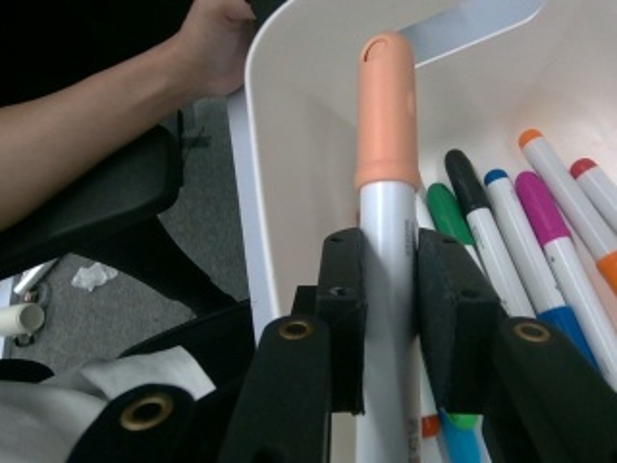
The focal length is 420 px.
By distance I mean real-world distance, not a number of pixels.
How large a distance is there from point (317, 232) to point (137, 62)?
0.24 meters

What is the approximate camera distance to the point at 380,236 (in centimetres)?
9.5

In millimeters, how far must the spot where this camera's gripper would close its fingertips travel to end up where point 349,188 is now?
124

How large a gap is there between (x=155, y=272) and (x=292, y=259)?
379 millimetres

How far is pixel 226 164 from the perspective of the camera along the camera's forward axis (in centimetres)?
129.3

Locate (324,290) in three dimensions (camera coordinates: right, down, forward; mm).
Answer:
(3, 11, 77)

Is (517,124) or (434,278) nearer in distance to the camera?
(434,278)

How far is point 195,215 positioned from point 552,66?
1.14m

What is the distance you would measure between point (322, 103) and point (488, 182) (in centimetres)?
11.1

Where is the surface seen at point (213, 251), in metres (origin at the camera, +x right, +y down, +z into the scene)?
(-0.261, 0.056, 1.191)

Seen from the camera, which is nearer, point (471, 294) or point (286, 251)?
point (471, 294)

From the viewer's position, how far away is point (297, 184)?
169mm

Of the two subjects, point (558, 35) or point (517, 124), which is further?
point (517, 124)

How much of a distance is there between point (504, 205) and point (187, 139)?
129.4 centimetres

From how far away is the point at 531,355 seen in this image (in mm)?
58

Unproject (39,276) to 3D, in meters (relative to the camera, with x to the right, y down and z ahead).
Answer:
(-0.825, 0.140, 1.366)

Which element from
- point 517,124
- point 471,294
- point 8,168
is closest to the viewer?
point 471,294

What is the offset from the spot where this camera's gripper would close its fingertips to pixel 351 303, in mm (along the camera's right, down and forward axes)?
(-11, 6, -38)

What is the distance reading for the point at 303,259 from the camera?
0.15 m

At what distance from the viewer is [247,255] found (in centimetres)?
31.2

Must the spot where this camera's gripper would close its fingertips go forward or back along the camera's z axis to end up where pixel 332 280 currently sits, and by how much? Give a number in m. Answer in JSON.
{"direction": "back", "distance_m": 0.031}

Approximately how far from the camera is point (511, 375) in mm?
58

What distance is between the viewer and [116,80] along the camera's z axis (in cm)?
32.6

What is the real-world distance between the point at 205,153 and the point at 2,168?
1042 mm

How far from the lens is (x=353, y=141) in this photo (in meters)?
0.24

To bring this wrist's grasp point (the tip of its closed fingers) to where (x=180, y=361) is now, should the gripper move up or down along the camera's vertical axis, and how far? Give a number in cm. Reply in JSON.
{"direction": "down", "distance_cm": 11.4}

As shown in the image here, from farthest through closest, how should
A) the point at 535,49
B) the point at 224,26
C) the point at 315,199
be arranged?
1. the point at 224,26
2. the point at 535,49
3. the point at 315,199
